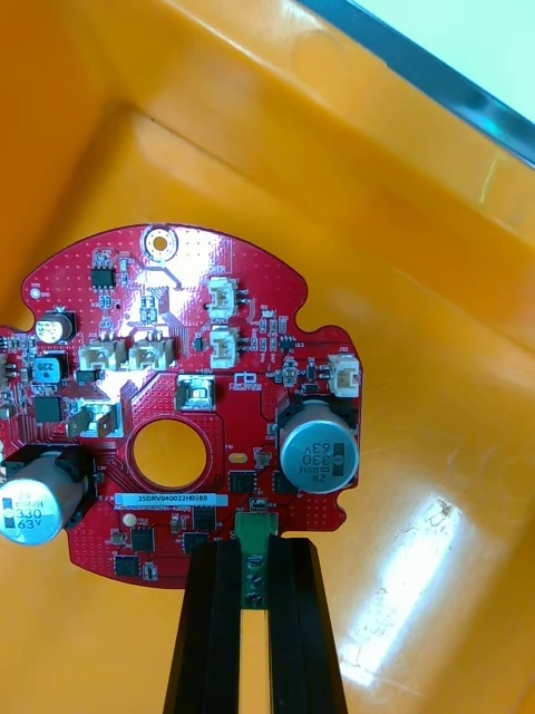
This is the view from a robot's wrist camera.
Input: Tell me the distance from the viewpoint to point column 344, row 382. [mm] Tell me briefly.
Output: The camera depth at point column 344, row 382 is 108 mm.
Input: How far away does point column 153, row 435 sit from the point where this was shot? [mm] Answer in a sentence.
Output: In this image, the depth of point column 153, row 435 is roughly 162 mm.
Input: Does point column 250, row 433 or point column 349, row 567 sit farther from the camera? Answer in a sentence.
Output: When point column 250, row 433 and point column 349, row 567 are compared by camera distance, the farther is point column 349, row 567.
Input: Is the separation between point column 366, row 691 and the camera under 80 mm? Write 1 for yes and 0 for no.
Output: 0
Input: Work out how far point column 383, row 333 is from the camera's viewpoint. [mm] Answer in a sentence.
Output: The estimated depth of point column 383, row 333 from the camera is 171 mm.
